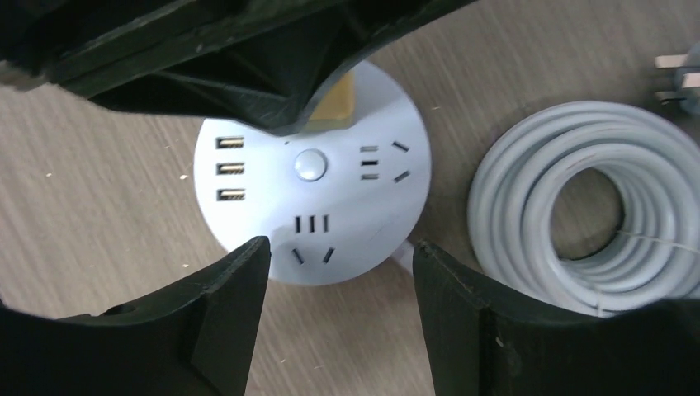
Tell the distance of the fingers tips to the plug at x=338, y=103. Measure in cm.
6 cm

